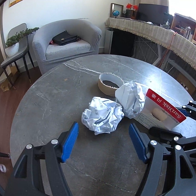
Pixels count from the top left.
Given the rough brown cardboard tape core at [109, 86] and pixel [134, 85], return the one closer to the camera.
pixel [134, 85]
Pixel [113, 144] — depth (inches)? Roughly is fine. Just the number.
4
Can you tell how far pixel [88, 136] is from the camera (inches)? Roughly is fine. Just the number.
5
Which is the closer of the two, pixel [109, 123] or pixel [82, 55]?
pixel [109, 123]
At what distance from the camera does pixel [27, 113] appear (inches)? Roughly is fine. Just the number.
5
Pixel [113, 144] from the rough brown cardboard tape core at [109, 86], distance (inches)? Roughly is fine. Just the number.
4
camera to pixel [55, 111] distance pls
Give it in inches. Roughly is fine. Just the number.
6
